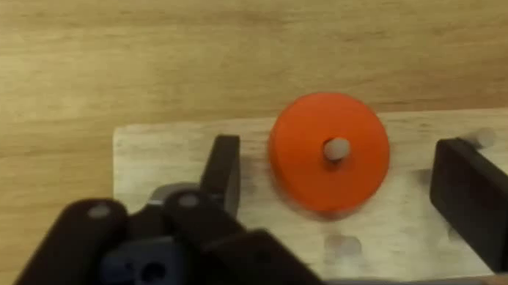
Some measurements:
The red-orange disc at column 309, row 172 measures forty-three millimetres across.
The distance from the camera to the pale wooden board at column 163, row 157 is one hundred ninety-nine millimetres.
